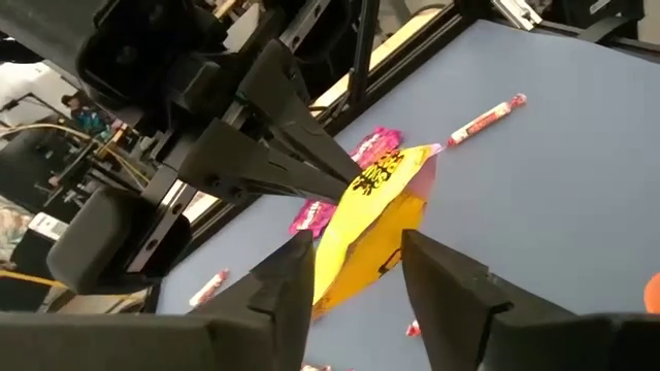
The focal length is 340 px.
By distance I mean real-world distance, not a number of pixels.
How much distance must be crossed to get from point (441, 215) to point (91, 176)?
4621mm

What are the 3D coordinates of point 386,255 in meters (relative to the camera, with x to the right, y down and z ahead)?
(0.018, 0.022, 0.113)

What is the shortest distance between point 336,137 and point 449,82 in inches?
7.63

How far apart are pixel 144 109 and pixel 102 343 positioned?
125mm

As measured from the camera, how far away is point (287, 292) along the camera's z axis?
66 millimetres

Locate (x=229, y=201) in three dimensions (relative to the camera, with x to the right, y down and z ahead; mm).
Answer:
(-50, 6, 164)

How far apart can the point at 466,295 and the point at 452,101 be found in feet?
1.296

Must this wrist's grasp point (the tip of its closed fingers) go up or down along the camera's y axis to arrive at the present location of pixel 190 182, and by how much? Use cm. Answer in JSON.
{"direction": "up", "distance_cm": 2.1}

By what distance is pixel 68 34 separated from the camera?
103mm

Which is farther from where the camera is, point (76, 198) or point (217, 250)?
point (76, 198)

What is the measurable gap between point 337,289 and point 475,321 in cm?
4.9

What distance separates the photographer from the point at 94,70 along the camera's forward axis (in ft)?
0.372

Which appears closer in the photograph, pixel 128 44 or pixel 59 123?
pixel 128 44

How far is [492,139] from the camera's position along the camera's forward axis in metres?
0.344

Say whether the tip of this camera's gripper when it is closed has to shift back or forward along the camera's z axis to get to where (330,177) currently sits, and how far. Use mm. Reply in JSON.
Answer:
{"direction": "forward", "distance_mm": 34}

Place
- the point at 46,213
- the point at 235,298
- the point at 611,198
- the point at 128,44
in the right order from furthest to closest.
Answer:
the point at 46,213 → the point at 611,198 → the point at 128,44 → the point at 235,298

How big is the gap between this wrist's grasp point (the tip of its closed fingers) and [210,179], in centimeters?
7.2

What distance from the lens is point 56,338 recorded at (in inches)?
1.42

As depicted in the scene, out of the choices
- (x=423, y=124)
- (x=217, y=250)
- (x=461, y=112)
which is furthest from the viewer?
(x=217, y=250)

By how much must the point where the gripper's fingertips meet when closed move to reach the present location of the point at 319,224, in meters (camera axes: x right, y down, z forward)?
(-0.027, 0.027, 0.328)

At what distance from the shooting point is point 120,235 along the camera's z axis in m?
0.128

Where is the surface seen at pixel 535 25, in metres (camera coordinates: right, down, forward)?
(0.253, -0.204, 0.412)

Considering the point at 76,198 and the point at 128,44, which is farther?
the point at 76,198

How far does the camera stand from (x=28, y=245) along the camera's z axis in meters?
3.800

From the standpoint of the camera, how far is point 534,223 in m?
0.265

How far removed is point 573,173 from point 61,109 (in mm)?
5161

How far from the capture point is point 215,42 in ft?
0.480
